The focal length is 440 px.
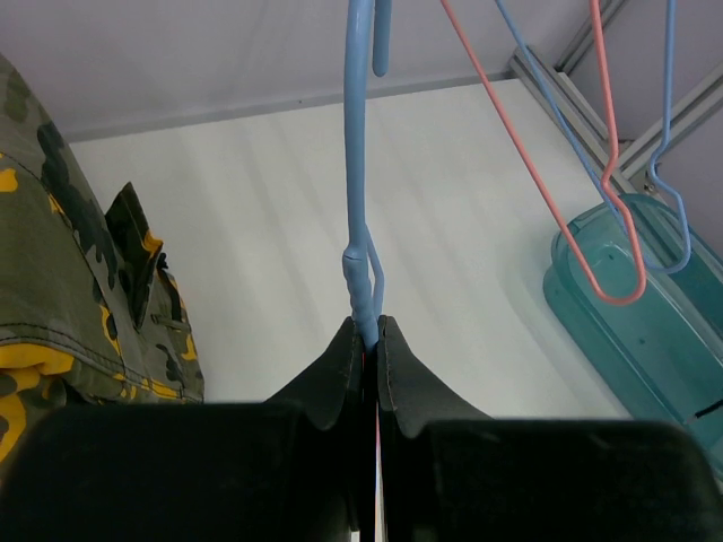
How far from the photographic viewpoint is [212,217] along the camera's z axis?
1.810 ft

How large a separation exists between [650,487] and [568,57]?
3.381ft

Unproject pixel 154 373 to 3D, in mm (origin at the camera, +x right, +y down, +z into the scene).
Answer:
(-171, 81, 351)

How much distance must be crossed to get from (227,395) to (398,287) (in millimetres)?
240

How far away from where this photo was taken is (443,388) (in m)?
0.089

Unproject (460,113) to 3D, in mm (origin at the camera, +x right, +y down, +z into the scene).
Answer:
(157, -267, 742)

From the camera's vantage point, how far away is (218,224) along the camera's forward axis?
54.8cm

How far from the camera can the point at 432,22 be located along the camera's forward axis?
0.668 metres

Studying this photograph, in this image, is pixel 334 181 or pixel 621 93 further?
pixel 621 93

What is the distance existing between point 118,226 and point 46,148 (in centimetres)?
11.1

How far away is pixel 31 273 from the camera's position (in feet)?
0.660

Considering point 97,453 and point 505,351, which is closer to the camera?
point 97,453

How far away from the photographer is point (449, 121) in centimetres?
72.7

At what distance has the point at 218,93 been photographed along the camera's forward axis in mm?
617

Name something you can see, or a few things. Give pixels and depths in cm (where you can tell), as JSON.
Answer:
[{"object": "camouflage trousers", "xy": [57, 282], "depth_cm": 22.1}, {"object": "blue hanger", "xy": [358, 169]}]

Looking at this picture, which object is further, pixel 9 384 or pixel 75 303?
pixel 75 303

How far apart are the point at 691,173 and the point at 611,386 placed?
0.449 meters

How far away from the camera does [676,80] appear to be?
0.735 metres
